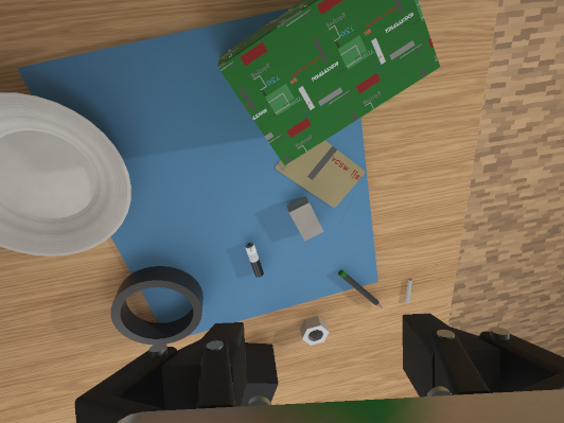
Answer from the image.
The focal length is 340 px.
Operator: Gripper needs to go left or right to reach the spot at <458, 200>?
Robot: right
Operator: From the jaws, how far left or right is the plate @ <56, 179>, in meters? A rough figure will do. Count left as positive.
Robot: +0.22
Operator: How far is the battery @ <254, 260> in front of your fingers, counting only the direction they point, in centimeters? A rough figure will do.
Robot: 27
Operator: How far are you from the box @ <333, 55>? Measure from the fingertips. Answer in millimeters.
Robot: 190
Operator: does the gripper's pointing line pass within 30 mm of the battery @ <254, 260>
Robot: no
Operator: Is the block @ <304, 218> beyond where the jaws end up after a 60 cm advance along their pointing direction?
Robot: no
